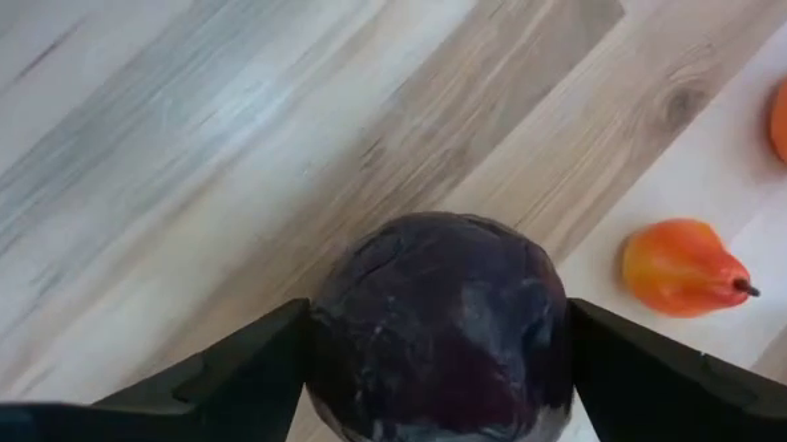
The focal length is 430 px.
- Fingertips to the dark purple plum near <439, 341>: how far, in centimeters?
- 2.5 centimeters
